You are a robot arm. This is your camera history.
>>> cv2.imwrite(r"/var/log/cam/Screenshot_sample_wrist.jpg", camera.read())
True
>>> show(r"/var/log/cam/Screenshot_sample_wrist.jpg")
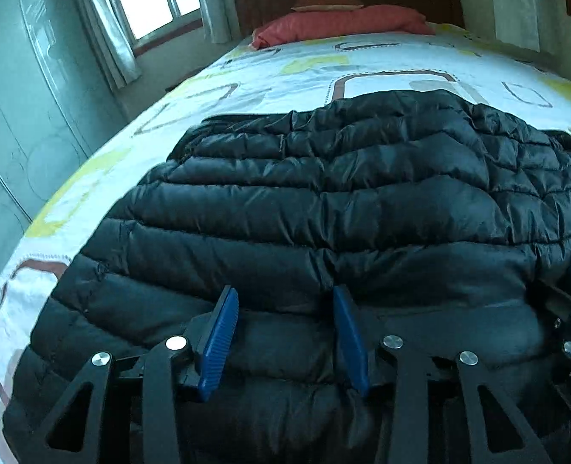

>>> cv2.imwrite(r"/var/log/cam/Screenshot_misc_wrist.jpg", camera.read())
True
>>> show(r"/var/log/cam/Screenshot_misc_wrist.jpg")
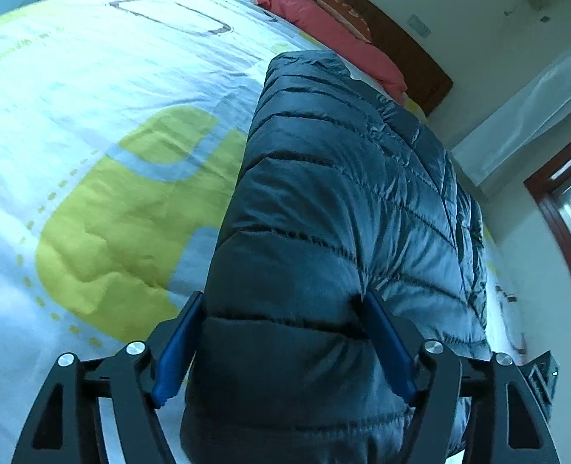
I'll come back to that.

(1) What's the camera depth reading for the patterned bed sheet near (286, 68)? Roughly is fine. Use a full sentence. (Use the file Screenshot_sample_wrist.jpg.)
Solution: Looking through the camera, the patterned bed sheet near (286, 68) is about 21 inches away.
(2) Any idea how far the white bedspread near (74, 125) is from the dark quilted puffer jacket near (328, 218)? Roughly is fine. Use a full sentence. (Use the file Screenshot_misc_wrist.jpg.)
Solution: Measured in 3D, the distance from the white bedspread near (74, 125) to the dark quilted puffer jacket near (328, 218) is 7 inches.
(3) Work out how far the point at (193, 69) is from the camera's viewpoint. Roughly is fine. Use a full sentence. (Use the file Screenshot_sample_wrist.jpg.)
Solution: The camera is separated from the point at (193, 69) by 60 inches.
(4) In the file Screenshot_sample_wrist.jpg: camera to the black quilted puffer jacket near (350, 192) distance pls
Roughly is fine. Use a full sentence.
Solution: From where the picture was taken, the black quilted puffer jacket near (350, 192) is about 5 inches away.
